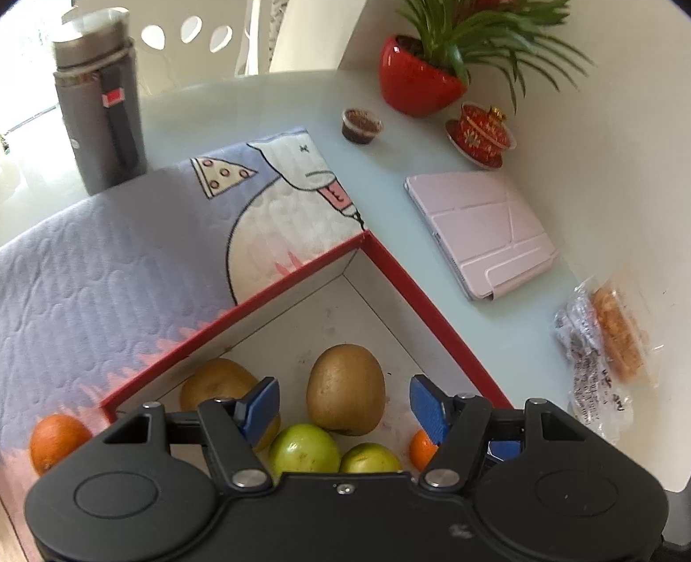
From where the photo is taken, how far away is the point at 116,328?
8.31 inches

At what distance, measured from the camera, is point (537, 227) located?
0.48 metres

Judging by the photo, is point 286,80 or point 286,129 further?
point 286,80

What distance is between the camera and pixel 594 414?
1.048 ft

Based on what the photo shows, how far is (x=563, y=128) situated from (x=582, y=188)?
0.10 meters

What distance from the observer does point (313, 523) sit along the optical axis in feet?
0.15

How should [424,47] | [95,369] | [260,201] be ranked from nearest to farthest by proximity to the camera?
[95,369] → [260,201] → [424,47]

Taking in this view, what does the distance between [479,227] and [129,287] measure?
40.8cm

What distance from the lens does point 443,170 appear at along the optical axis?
468 mm

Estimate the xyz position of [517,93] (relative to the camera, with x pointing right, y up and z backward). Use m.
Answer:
(0.296, 0.331, -0.447)

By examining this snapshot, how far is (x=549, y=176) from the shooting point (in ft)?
1.55

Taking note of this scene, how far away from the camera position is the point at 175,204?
0.870 ft

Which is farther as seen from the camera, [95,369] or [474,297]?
[474,297]

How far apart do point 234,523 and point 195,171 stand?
305mm

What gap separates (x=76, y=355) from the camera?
189mm

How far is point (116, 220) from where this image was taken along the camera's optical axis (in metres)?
0.24

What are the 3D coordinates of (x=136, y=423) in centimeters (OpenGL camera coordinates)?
(-5.9, -3.9, -7.3)

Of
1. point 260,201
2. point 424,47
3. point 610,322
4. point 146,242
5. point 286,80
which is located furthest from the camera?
point 286,80

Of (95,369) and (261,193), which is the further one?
(261,193)

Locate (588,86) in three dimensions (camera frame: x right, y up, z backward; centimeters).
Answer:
(37.2, 31.0, -33.6)

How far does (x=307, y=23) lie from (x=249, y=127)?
36.0cm

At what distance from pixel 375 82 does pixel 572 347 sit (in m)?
0.55

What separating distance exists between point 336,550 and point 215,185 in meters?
0.30
